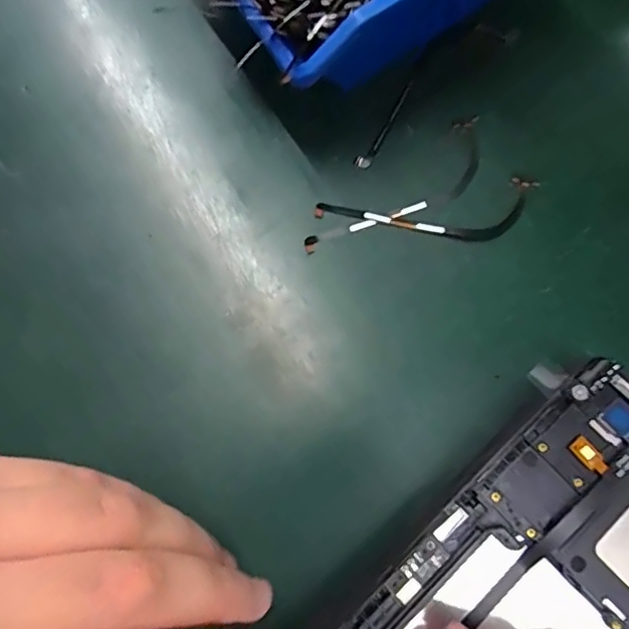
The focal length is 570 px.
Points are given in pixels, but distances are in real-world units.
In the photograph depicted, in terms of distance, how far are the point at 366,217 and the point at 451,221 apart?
33 millimetres

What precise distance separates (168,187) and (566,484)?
7.10 inches

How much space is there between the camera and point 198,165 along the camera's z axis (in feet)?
0.742

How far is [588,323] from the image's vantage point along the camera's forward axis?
8.58 inches

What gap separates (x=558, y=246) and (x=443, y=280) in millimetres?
49

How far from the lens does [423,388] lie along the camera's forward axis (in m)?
0.212

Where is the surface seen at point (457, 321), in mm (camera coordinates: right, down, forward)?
(55, 2, 216)

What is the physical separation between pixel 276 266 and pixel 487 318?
8.3 centimetres

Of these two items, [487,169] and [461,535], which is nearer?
[461,535]

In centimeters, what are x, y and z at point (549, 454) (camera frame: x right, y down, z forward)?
(7.4, 4.4, 17.8)

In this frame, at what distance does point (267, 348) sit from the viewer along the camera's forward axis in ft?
0.696

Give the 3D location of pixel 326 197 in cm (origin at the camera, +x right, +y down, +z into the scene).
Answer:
(0.5, -4.6, 22.5)

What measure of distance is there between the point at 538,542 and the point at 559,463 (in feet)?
0.081

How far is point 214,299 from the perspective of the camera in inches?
8.55

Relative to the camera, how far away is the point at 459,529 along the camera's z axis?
0.175 meters

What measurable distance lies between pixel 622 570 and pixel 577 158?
0.150 meters

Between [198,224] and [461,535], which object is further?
[198,224]

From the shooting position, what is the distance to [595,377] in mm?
182

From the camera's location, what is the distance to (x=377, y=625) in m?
0.169

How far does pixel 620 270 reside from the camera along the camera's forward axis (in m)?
0.224

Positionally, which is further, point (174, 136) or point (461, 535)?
point (174, 136)
